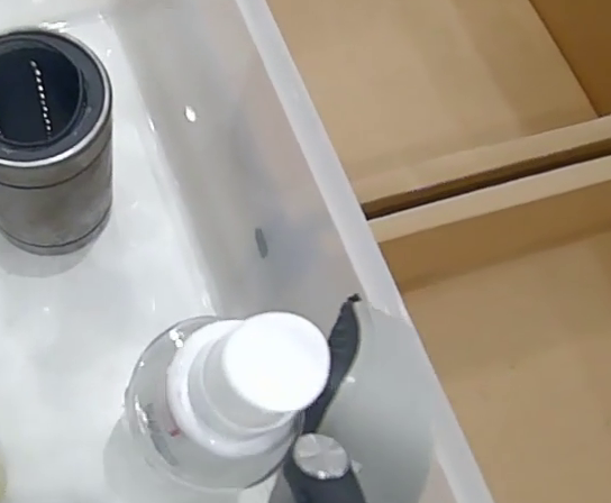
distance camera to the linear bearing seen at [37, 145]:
15.4 cm
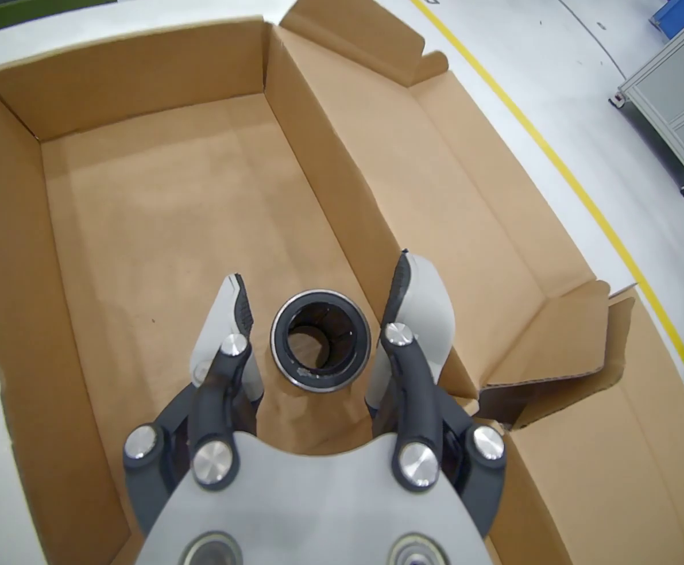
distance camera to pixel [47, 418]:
12.4 cm
